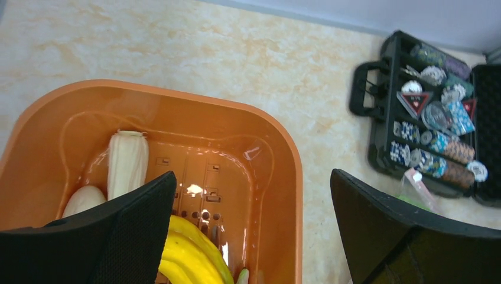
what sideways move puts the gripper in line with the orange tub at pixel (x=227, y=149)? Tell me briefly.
0.043 metres to the left, approximately.

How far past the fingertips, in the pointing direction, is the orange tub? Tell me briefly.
Estimated 0.166 metres.

